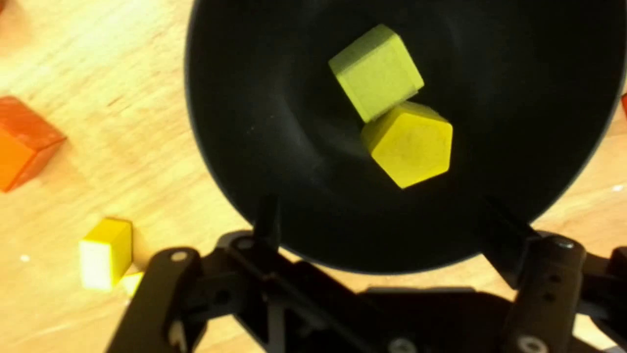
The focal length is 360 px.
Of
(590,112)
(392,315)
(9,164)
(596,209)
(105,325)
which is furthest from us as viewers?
(105,325)

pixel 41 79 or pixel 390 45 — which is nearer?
pixel 390 45

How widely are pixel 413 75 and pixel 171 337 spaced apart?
145 mm

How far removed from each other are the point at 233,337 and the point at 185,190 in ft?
0.437

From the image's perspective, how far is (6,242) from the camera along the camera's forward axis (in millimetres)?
250

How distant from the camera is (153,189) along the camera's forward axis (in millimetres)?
233

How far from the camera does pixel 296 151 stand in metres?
0.207

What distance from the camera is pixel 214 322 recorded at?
282mm

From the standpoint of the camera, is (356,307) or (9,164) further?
(9,164)

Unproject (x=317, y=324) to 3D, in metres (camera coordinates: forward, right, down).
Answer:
(0.080, 0.000, 0.032)

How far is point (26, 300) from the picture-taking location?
27.3 cm

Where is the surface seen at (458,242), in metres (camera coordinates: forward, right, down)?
(0.181, 0.072, 0.032)

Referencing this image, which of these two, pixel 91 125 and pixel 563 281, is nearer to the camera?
pixel 563 281

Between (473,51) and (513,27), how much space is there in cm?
2.2

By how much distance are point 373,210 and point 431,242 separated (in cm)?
3.7

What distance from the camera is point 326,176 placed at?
21.4cm

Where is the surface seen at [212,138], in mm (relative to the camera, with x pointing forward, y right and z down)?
(156, -45, -18)

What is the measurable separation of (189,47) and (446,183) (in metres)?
0.151

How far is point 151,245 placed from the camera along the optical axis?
251 millimetres

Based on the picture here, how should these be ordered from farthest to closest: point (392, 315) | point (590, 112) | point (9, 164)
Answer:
point (9, 164) → point (590, 112) → point (392, 315)

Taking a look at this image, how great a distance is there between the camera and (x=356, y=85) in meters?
0.168

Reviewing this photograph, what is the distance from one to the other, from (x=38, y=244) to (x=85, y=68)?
0.135 m

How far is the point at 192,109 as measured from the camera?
0.143 m
